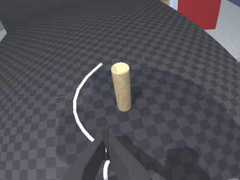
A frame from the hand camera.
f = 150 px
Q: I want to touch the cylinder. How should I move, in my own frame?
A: 2.1 cm to the right, 5.3 cm up, 3.5 cm forward.
